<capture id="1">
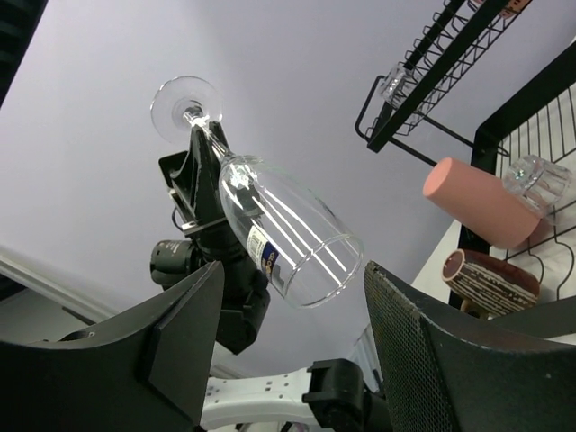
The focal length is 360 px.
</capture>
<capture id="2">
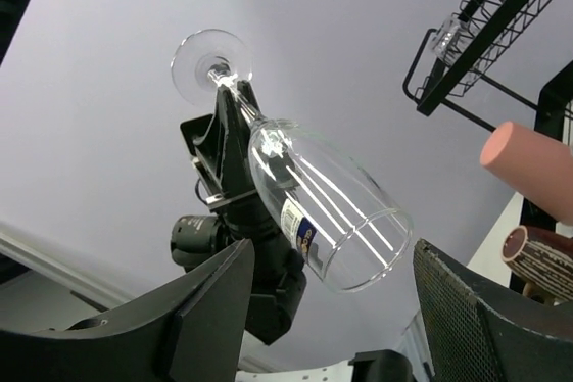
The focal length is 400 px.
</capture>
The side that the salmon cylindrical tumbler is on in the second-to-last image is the right.
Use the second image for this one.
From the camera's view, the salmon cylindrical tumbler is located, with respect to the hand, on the right.
